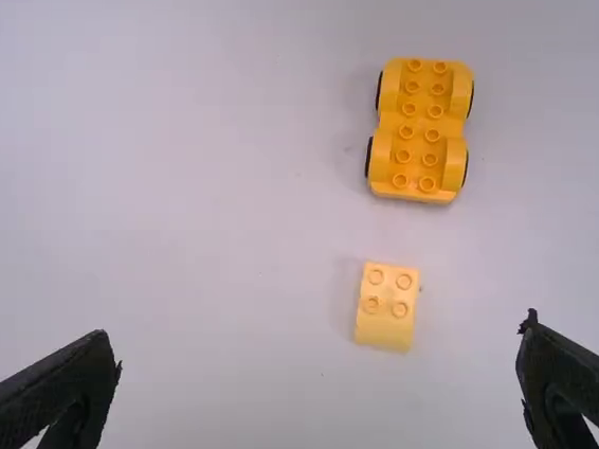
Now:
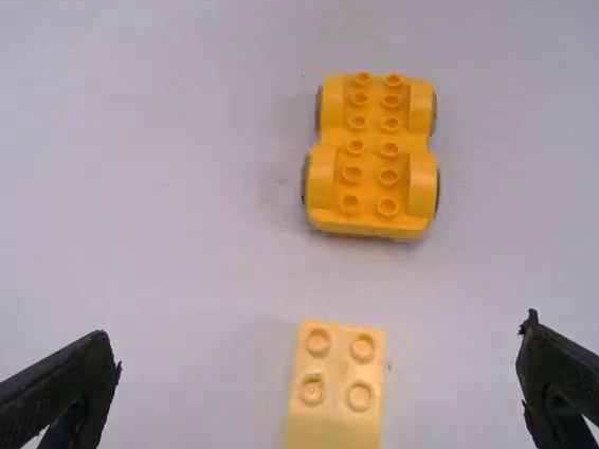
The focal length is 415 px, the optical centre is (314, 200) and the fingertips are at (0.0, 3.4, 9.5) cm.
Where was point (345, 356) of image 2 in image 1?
[392, 286]
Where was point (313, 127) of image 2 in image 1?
[374, 105]
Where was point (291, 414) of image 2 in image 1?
[359, 318]
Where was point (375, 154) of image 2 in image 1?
[421, 138]
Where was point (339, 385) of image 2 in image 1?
[388, 303]
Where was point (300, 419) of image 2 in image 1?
[363, 321]
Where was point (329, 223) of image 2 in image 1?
[384, 193]
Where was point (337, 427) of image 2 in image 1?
[385, 327]
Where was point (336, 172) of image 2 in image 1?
[391, 154]
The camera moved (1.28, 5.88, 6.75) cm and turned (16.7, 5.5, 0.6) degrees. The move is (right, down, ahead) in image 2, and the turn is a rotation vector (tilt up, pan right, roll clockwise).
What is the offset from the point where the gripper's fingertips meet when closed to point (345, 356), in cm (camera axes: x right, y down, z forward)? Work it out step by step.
Same point in image 1: (392, 286)
Lens distortion: small
Corrected for the turn = (392, 286) rotated by (-16.7, -5.5, -0.6) degrees = (359, 421)
Shift in y = 421 - 356 = 65 px
Pixels from centre = 421 - 200 = 221 px
Depth = (focal length * move down - pixels from centre * move ahead) / shift = (415 * 5.88 - 221 * 6.75) / 65 = (2440.2 - 1491.75) / 65 = 948.45 / 65 = 14.6 cm
Right of the camera = (x - centre x) * depth / focal length = (345 - 314) * 14.6 / 415 = 1.1 cm
Down from the camera = (y - centre y) * depth / focal length = (356 - 200) * 14.6 / 415 = 5.5 cm
Offset = (right, down, depth) - fingertips = (1.1, 5.5, 14.6) - (0.0, 3.4, 9.5) = (1.1, 2.1, 5.1) cm
Between the fingers? no
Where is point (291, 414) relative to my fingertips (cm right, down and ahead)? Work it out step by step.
Same point in image 1: (359, 318)
Lens distortion: small
Corrected for the turn = (359, 318) rotated by (-16.7, -5.5, -0.6) degrees = (324, 463)
Shift in y = 463 - 414 = 49 px
Pixels from centre = 463 - 200 = 263 px
Depth = (focal length * move down - pixels from centre * move ahead) / shift = (415 * 5.88 - 263 * 6.75) / 49 = (2440.2 - 1775.25) / 49 = 664.95 / 49 = 13.6 cm
Right of the camera = (x - centre x) * depth / focal length = (291 - 314) * 13.6 / 415 = -0.8 cm
Down from the camera = (y - centre y) * depth / focal length = (414 - 200) * 13.6 / 415 = 7.0 cm
Offset = (right, down, depth) - fingertips = (-0.8, 7.0, 13.6) - (0.0, 3.4, 9.5) = (-0.8, 3.6, 4.1) cm
Between the fingers? no
